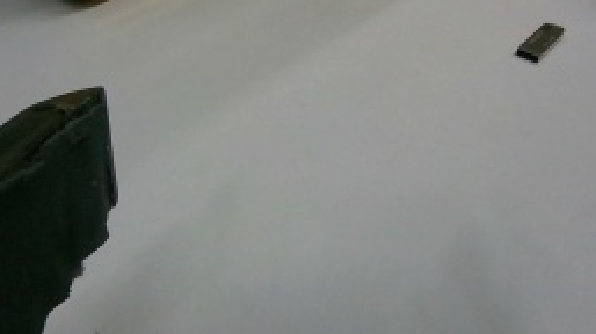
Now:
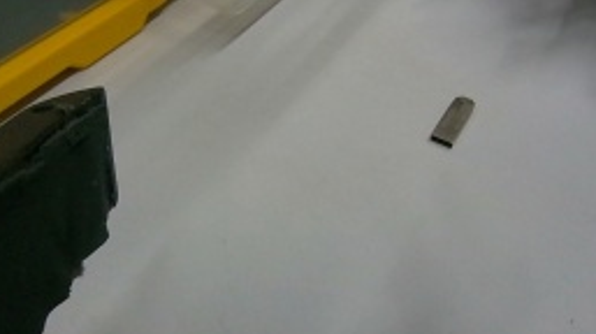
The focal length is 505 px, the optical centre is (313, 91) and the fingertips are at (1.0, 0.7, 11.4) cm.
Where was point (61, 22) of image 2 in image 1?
out of view
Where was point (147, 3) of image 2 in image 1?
out of view
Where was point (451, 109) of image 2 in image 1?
[539, 31]
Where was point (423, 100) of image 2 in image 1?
[510, 24]
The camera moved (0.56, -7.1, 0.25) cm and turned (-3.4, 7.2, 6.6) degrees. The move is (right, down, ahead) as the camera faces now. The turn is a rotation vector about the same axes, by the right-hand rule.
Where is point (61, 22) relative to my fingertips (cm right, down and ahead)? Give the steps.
Same point in image 1: out of view, so can't triangulate
Depth by eye ≈ 29.4 cm
Right of the camera = (x - centre x) × depth / focal length = (61 - 313) × 29.4 / 505 = -14.7 cm
Down from the camera = (y - centre y) × depth / focal length = (22 - 91) × 29.4 / 505 = -4.0 cm
Offset = (right, down, depth) - fingertips = (-14.7, -4.0, 29.4) - (1.0, 0.7, 11.4) = (-15.7, -4.7, 18.0) cm
Would the fingertips close on that exact spot? no
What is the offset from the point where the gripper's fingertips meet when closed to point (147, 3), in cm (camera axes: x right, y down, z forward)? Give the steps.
Same point in image 1: out of view, so can't triangulate
Depth by eye ≈ 33.4 cm
Right of the camera = (x - centre x) × depth / focal length = (147 - 313) × 33.4 / 505 = -11.0 cm
Down from the camera = (y - centre y) × depth / focal length = (3 - 91) × 33.4 / 505 = -5.8 cm
Offset = (right, down, depth) - fingertips = (-11.0, -5.8, 33.4) - (1.0, 0.7, 11.4) = (-12.0, -6.5, 22.0) cm
Would the fingertips close on that exact spot? no
